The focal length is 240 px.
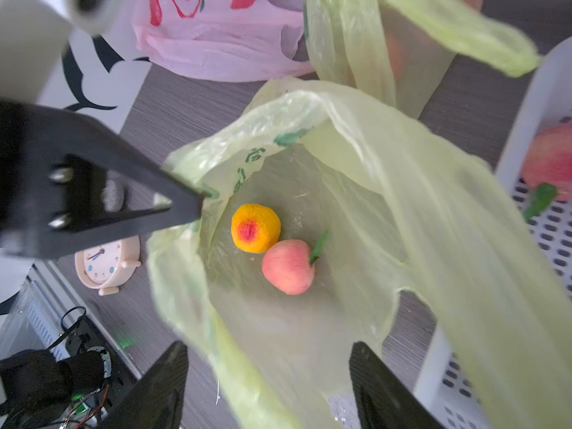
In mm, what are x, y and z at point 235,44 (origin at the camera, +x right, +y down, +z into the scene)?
(-85, -262, 397)

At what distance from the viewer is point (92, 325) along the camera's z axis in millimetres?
435

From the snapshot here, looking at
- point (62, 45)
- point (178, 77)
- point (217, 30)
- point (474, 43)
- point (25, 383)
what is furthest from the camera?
point (178, 77)

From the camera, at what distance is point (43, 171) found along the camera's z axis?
0.332 ft

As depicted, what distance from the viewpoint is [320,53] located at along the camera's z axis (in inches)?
9.80

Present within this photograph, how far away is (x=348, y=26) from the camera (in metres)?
0.221

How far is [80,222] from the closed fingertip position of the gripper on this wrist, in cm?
11.4

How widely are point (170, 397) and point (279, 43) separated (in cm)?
42.6

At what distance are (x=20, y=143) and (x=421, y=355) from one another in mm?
363

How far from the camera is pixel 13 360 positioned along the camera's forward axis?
0.299 m

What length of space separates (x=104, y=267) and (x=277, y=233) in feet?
1.085

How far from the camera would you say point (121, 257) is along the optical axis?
15.65 inches

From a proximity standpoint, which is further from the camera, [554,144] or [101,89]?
[101,89]

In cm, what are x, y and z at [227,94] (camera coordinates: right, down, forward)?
(-10.3, -19.5, 41.7)

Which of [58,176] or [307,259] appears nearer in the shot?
[58,176]

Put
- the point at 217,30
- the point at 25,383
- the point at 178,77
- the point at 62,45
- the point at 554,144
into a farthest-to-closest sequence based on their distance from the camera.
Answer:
the point at 178,77 > the point at 217,30 > the point at 25,383 > the point at 554,144 > the point at 62,45

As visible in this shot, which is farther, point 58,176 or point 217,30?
point 217,30

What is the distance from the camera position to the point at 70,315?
0.458 metres

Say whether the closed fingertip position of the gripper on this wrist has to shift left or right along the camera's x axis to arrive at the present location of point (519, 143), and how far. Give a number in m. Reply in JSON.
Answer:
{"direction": "right", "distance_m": 0.178}

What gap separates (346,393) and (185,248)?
0.269 meters

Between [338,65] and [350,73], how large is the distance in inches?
0.59

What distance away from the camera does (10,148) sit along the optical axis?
0.311 feet

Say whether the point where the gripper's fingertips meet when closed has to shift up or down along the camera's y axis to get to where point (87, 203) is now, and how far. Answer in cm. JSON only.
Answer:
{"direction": "up", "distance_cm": 5.7}

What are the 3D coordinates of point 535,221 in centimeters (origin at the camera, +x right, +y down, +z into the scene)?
(25.6, 0.7, 25.8)

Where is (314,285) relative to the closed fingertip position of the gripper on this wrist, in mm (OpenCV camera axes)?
(41, 37, 227)

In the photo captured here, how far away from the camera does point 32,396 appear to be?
29.0 centimetres

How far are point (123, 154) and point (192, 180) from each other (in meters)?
0.033
